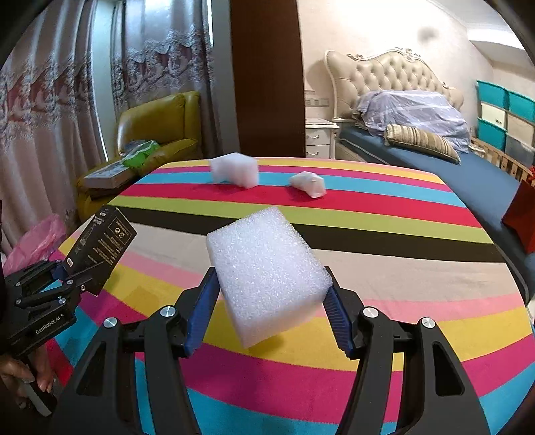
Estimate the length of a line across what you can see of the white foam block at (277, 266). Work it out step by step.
Actual size ≈ 5.2 cm
Endpoints: (222, 293), (312, 250)
Size in the image = √((312 - 222)² + (293 - 250)²) = 100 px
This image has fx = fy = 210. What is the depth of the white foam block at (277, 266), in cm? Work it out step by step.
Distance = focal length · actual size / size in the image = 210 · 5.2 / 100 = 10.9 cm
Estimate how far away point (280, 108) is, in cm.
70.8
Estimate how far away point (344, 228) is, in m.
0.251
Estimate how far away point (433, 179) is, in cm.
36.9
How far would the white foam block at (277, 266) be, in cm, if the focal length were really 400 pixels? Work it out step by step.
Distance = focal length · actual size / size in the image = 400 · 5.2 / 100 = 20.8 cm
